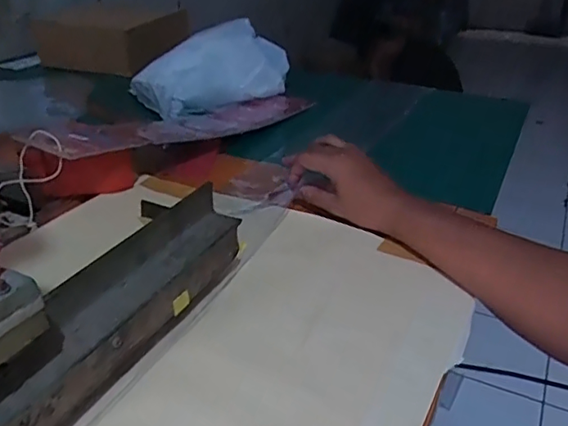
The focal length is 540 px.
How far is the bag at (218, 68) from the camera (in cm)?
99.0
